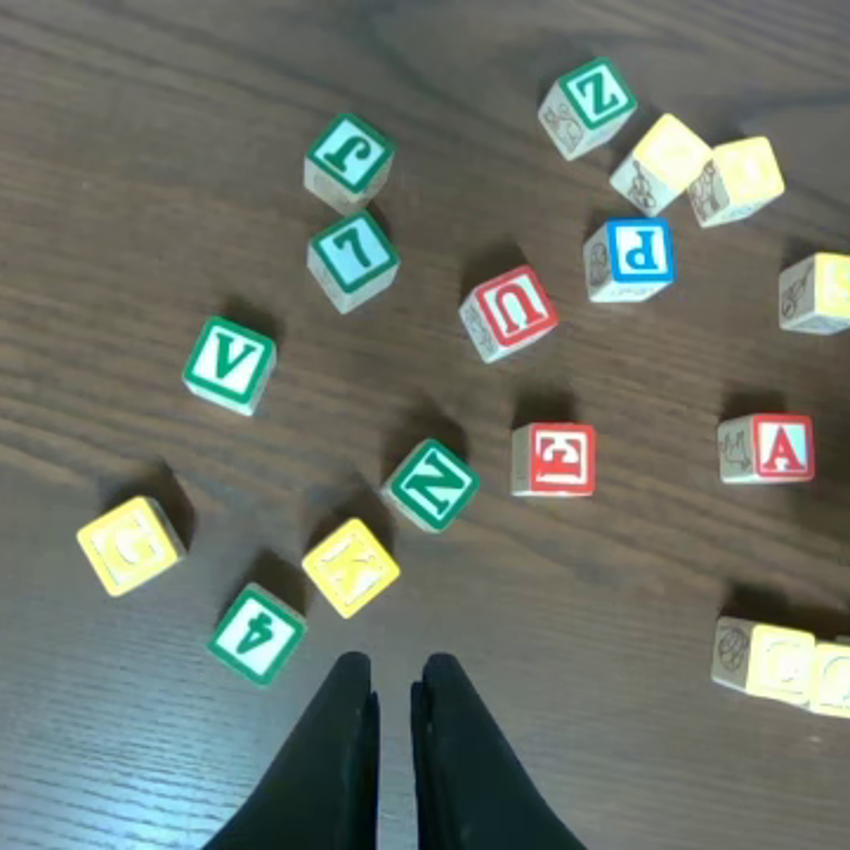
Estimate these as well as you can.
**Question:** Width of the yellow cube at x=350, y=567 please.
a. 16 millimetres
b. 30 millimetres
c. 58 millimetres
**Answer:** b. 30 millimetres

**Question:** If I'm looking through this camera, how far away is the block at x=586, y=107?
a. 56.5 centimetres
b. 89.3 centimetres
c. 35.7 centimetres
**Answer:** c. 35.7 centimetres

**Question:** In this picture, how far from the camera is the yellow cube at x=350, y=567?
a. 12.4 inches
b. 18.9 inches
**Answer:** a. 12.4 inches

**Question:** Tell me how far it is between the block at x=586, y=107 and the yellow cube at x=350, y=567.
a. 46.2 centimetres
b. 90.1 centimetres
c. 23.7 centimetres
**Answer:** c. 23.7 centimetres

